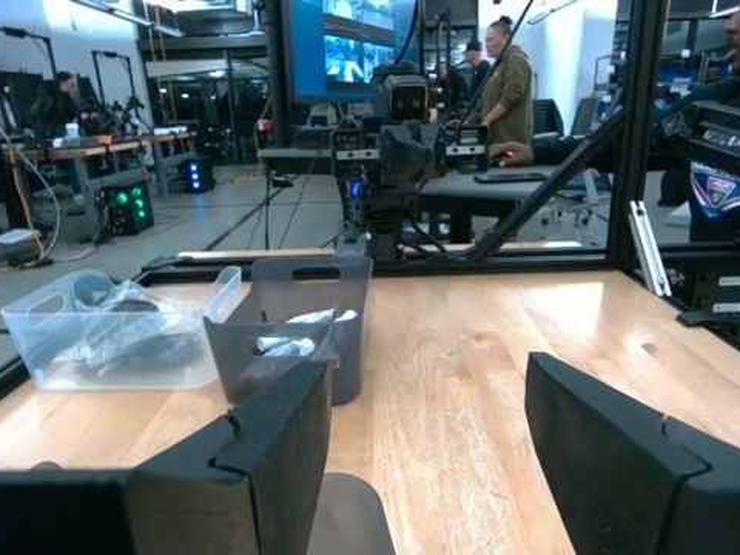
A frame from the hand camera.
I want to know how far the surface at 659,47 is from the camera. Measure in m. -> roughly 0.665 metres
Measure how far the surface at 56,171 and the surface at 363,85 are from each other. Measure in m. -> roughly 3.449 metres
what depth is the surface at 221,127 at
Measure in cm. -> roughly 508.0 centimetres
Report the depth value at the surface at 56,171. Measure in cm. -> roughly 387.7 centimetres
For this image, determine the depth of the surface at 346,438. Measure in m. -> roughly 0.400 metres
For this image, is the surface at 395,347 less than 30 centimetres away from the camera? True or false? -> false
